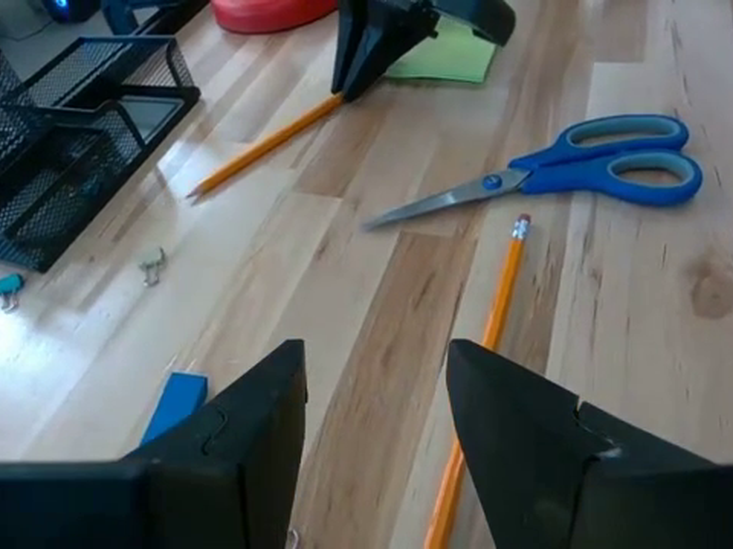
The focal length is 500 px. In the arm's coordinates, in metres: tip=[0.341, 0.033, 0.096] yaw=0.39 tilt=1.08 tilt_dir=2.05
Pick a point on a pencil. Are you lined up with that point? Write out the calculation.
Pencil: pixel (445, 511)
Where the gripper would land if it went straight down: (417, 513)
Gap right in the picture ≈ 0.011 m
Gap up in the picture ≈ 0.000 m
Picture right, in the arm's axes = (cos(yaw), sin(yaw)) = (cos(0.39), sin(0.39)) = (0.925, 0.380)
Picture up, in the arm's axes = (-sin(yaw), cos(yaw)) = (-0.380, 0.925)
Move = gap right × picture right + gap up × picture up = 0.011 × (0.925, 0.380) + 0.000 × (-0.380, 0.925) = (0.010, 0.004) m
Goal = tip + move = (0.341, 0.033) + (0.010, 0.004) = (0.351, 0.037) m
Distance to move = √(0.010² + 0.004²) = 0.011 m
Lined up (within 0.02 m)? 0.011 < 0.02, so yes
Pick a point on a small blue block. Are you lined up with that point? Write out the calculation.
Small blue block: pixel (187, 388)
Where the gripper would land if it went straight down: (417, 513)
Gap right in the picture ≈ -0.105 m
Gap up in the picture ≈ 0.061 m
Picture right, in the arm's axes = (cos(yaw), sin(yaw)) = (cos(0.39), sin(0.39)) = (0.925, 0.380)
Picture up, in the arm's axes = (-sin(yaw), cos(yaw)) = (-0.380, 0.925)
Move = gap right × picture right + gap up × picture up = -0.105 × (0.925, 0.380) + 0.061 × (-0.380, 0.925) = (-0.120, 0.017) m
Goal = tip + move = (0.341, 0.033) + (-0.120, 0.017) = (0.221, 0.050) m
Distance to move = √((-0.120)² + 0.017²) = 0.121 m
Lined up (within 0.02 m)? 0.121 ≥ 0.02, so no
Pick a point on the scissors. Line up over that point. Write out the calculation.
Scissors: pixel (573, 166)
Where the gripper would land if it went straight down: (417, 513)
Gap right in the picture ≈ 0.108 m
Gap up in the picture ≈ 0.175 m
Picture right, in the arm's axes = (cos(yaw), sin(yaw)) = (cos(0.39), sin(0.39)) = (0.925, 0.380)
Picture up, in the arm's axes = (-sin(yaw), cos(yaw)) = (-0.380, 0.925)
Move = gap right × picture right + gap up × picture up = 0.108 × (0.925, 0.380) + 0.175 × (-0.380, 0.925) = (0.033, 0.203) m
Goal = tip + move = (0.341, 0.033) + (0.033, 0.203) = (0.374, 0.236) m
Distance to move = √(0.033² + 0.203²) = 0.206 m
Lined up to begin with (within 0.02 m)? 0.206 ≥ 0.02, so no
